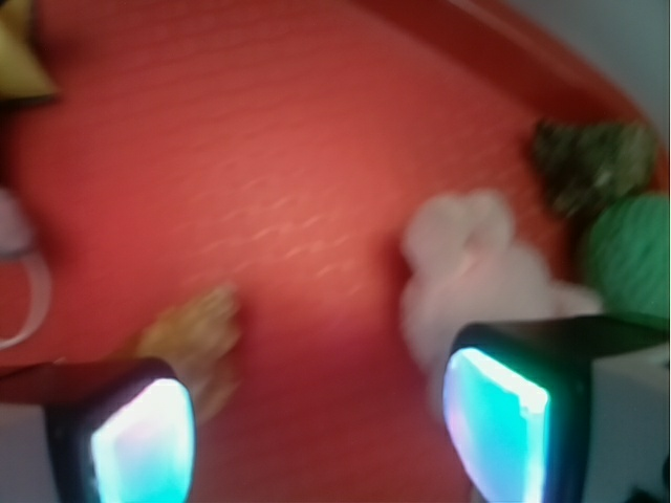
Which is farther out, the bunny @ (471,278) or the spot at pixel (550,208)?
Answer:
the spot at pixel (550,208)
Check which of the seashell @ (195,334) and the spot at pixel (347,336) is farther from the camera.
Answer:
the spot at pixel (347,336)
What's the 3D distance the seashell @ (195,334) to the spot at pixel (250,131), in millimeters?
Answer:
67 mm
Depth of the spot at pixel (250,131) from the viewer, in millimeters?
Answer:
110 mm
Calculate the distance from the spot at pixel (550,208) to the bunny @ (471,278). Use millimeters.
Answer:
57 mm
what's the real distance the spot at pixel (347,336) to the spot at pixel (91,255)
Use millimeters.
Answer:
82 mm
